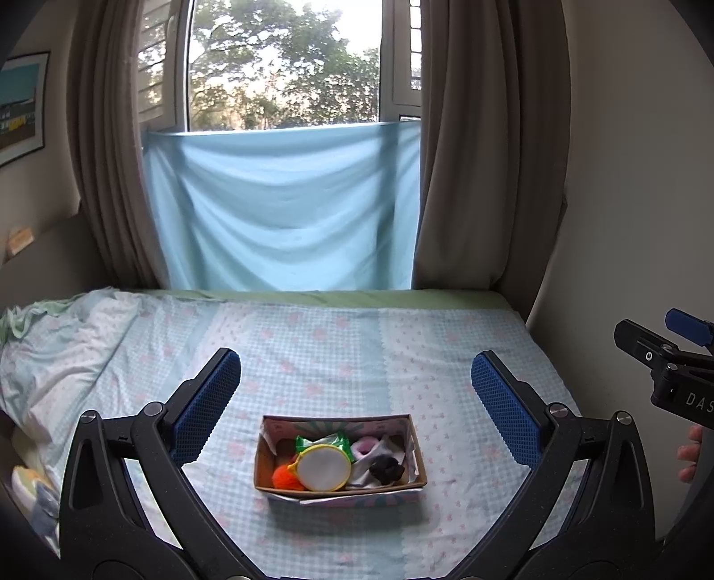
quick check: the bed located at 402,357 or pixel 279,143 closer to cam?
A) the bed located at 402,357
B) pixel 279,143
A) the bed located at 402,357
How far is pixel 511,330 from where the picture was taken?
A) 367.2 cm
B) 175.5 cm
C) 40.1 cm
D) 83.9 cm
D) 83.9 cm
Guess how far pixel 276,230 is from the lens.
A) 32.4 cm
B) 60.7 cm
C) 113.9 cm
C) 113.9 cm
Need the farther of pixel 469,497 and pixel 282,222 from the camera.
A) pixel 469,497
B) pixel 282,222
B) pixel 282,222
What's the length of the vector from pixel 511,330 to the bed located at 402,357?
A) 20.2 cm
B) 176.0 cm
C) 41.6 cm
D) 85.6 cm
C) 41.6 cm
